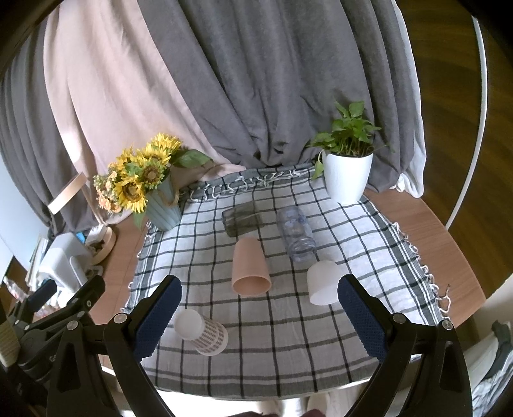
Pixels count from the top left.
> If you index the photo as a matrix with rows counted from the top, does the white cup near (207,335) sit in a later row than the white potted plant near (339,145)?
Yes
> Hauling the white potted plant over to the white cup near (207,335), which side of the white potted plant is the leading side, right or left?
Left
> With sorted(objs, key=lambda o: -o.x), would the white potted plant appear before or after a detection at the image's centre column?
Before
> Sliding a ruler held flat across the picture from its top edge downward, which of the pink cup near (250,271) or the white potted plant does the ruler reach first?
The white potted plant
